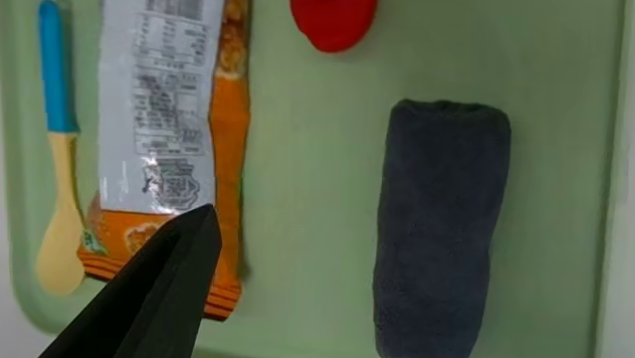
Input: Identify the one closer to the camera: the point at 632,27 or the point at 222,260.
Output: For the point at 632,27 versus the point at 222,260, closer to the camera is the point at 632,27.
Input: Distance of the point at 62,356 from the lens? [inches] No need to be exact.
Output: The scene depth at the point at 62,356 is 3 in.
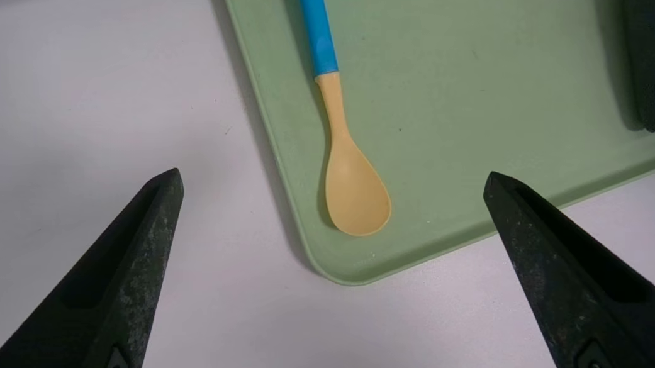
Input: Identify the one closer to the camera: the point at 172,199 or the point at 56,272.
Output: For the point at 172,199 versus the point at 56,272, closer to the camera is the point at 172,199.
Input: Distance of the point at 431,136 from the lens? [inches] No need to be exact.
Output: The scene depth at the point at 431,136 is 11 in.
